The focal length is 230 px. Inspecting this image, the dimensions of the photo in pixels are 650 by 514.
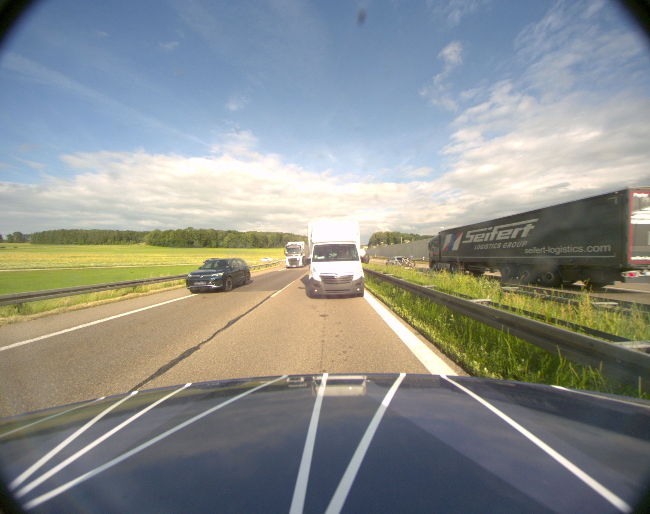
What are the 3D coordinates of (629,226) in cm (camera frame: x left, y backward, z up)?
(-1075, -810, 117)

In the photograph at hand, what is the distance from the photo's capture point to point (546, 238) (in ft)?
36.6

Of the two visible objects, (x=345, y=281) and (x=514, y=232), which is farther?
(x=514, y=232)

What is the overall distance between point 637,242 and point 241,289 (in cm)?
1617

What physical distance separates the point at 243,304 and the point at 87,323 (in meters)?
4.24

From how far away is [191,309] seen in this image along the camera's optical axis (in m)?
7.95

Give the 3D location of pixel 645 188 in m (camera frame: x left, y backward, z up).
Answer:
(-10.76, -7.69, 2.38)

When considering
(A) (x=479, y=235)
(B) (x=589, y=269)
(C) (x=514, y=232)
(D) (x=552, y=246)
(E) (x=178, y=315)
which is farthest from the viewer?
(A) (x=479, y=235)

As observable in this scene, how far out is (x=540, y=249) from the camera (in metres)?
11.6

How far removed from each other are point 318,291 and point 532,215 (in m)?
12.2

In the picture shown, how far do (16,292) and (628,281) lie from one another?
47491mm

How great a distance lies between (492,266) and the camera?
15295 mm

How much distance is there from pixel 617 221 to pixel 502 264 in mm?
5805

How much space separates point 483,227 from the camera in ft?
51.8

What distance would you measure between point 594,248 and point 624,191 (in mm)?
2186

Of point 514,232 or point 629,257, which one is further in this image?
point 514,232

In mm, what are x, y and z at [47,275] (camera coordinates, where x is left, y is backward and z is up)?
(54074, -44322, -3027)

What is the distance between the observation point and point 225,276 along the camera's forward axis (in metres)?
10.8

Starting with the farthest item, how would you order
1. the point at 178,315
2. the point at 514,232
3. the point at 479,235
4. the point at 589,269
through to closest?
the point at 479,235 > the point at 514,232 > the point at 589,269 > the point at 178,315

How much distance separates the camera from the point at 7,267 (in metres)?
56.7

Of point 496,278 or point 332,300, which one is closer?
point 332,300

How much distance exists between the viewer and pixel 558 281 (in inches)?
420

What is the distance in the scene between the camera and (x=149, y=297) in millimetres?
10918
